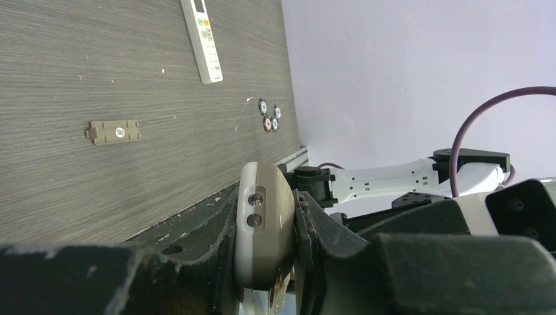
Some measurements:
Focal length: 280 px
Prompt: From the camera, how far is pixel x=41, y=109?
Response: It's roughly 24.4 cm from the lens.

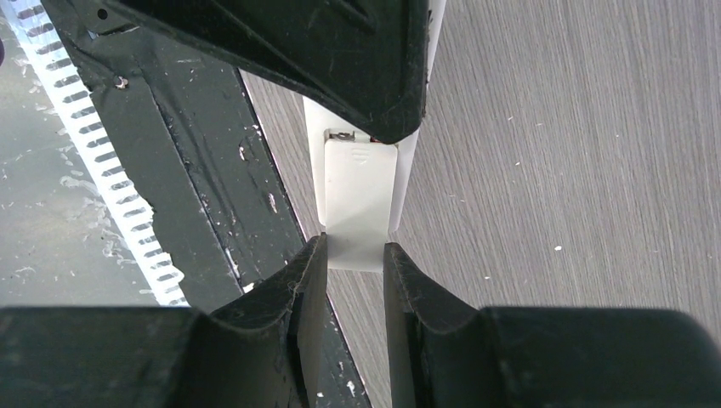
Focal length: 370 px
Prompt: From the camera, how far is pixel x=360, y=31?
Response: It's roughly 7.6 cm from the lens.

